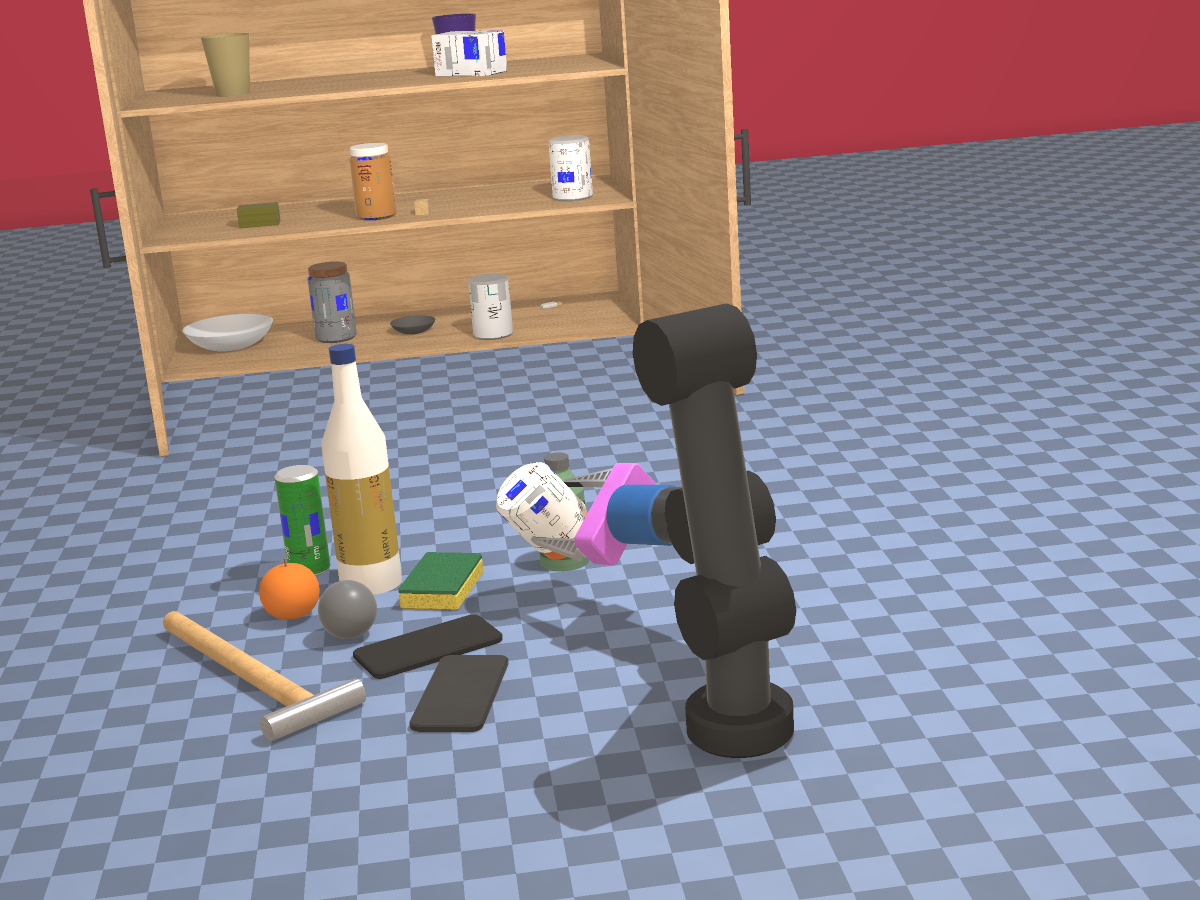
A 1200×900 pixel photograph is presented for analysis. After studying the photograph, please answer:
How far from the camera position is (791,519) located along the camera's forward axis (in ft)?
6.87

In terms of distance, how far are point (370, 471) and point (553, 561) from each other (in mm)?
252

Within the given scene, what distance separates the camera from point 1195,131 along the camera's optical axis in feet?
15.27

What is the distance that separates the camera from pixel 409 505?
7.346ft

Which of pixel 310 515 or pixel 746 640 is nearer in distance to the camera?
pixel 746 640

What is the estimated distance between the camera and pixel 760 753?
153.6 centimetres

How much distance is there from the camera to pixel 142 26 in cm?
300.6

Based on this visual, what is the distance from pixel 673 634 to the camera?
5.909 ft

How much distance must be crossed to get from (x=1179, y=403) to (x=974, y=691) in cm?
97.9

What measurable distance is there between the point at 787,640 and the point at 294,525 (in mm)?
634

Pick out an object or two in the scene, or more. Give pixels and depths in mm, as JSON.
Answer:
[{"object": "jar", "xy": [540, 505], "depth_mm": 1830}, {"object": "phone", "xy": [459, 694], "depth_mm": 1684}]

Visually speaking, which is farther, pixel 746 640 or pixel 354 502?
pixel 354 502

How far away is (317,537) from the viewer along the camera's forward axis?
6.594 feet

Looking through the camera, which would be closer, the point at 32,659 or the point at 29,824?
the point at 29,824

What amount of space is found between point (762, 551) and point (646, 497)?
324mm

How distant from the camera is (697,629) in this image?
1.52 meters

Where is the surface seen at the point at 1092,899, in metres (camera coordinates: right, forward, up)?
(0.393, 1.296, -0.359)

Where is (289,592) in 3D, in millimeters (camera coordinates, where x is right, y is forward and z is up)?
(-358, 1873, -164)
